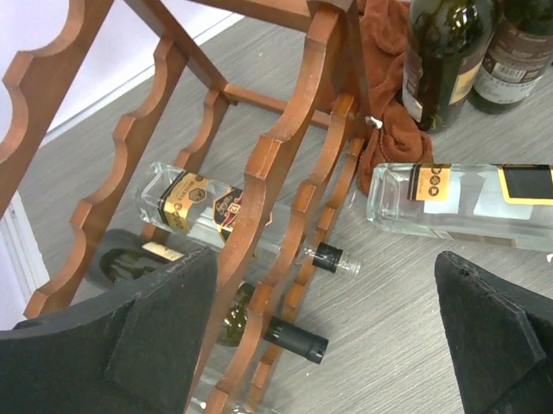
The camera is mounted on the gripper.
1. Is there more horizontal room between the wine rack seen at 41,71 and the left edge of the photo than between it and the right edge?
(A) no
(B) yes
A
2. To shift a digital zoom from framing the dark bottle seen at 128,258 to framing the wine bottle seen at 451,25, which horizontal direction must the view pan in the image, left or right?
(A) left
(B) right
B
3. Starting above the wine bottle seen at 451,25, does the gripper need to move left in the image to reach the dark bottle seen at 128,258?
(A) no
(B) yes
B
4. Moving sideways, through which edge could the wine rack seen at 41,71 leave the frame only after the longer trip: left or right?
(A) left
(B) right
B
